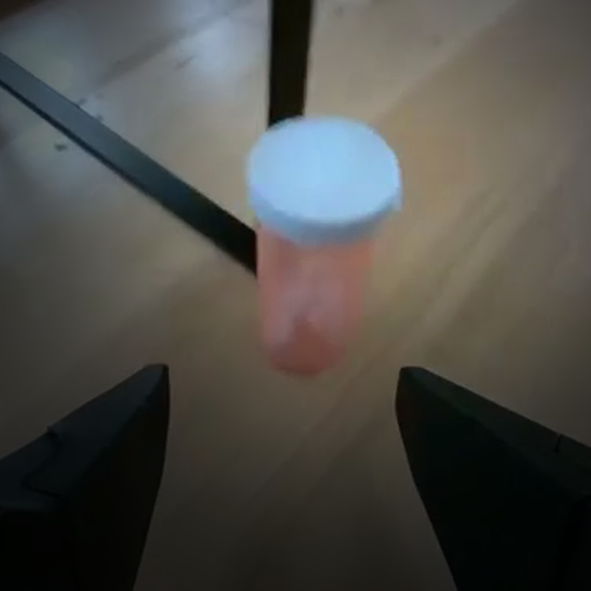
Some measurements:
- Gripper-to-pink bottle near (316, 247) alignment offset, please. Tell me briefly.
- About 2 mm to the right and 33 mm up.
